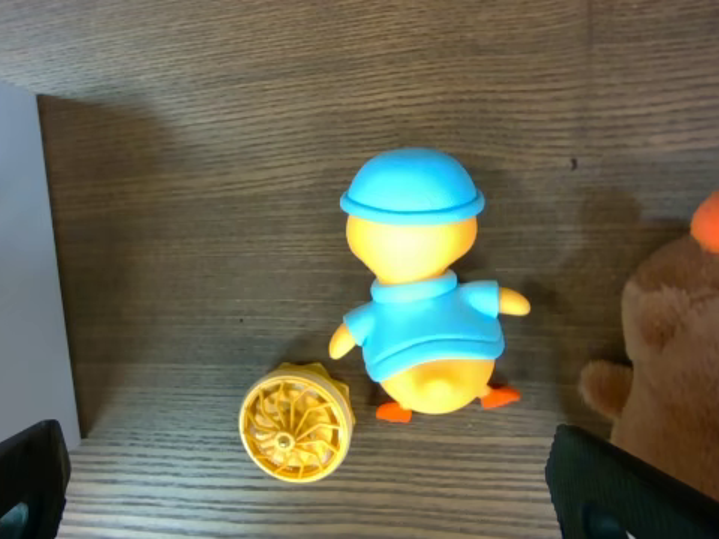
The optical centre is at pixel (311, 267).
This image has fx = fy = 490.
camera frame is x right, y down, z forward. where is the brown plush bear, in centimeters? (11.7, 4.1, 14.6)
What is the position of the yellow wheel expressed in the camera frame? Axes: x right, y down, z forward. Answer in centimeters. (-0.6, 6.7, 21.2)
